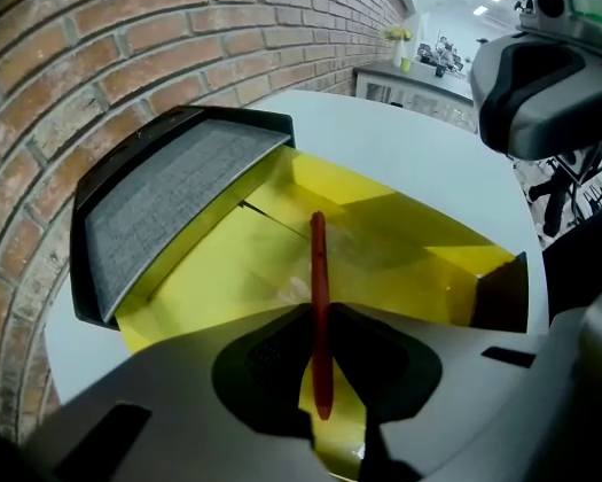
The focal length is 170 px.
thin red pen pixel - [318, 306]
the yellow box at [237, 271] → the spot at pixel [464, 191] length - 27.4 cm
